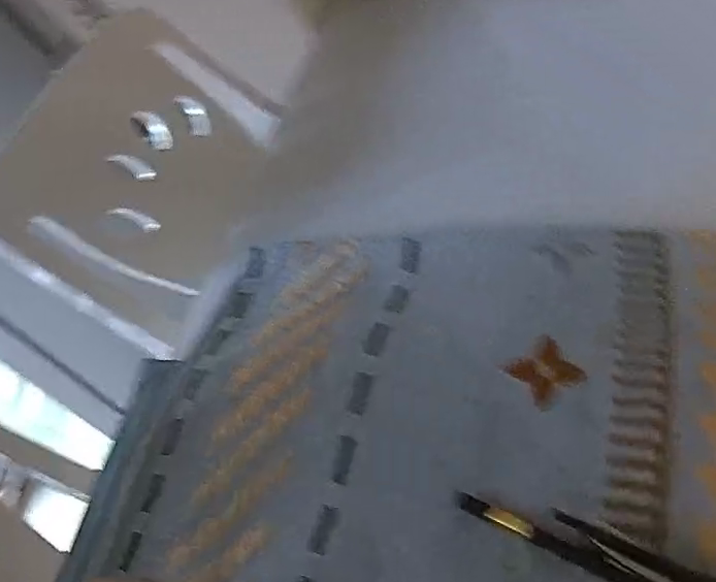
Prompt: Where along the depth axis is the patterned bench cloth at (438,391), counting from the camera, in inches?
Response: Roughly 13.6 inches.

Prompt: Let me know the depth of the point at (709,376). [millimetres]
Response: That's 289 millimetres.

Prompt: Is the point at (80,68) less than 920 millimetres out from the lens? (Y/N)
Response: Y

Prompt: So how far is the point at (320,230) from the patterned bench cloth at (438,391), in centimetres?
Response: Estimated: 19.7 centimetres.

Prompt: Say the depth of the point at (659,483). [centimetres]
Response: Close to 26.6 centimetres.

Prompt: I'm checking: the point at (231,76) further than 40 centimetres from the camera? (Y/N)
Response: Y

